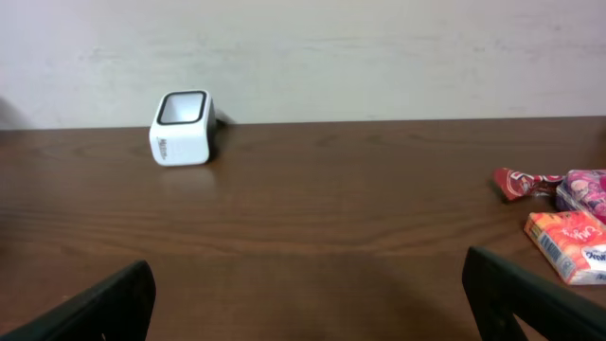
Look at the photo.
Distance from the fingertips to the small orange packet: 32.2cm.
